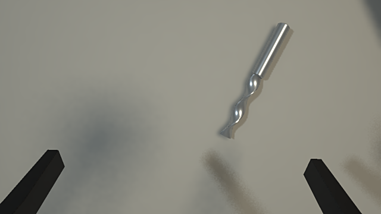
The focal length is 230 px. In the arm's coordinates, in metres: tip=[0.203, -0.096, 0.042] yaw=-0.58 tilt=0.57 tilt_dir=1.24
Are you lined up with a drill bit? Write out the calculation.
Drill bit: at (257, 75)
Going straight down, the gripper lands at: (203, 133)
Gap right in the picture ≈ 0.035 m
Gap up in the picture ≈ 0.042 m
Picture right, in the arm's axes = (cos(yaw), sin(yaw)) = (cos(-0.58), sin(-0.58)) = (0.836, -0.548)
Picture up, in the arm's axes = (-sin(yaw), cos(yaw)) = (0.548, 0.836)
Move = gap right * picture right + gap up * picture up = 0.035 * (0.836, -0.548) + 0.042 * (0.548, 0.836) = (0.052, 0.016) m
New position = tip + move = (0.203, -0.096) + (0.052, 0.016) = (0.255, -0.080) m
Distance to move = sqrt(0.052^2 + 0.016^2) = 0.054 m
Lined up (within 0.02 m)? 0.054 >= 0.02, so no
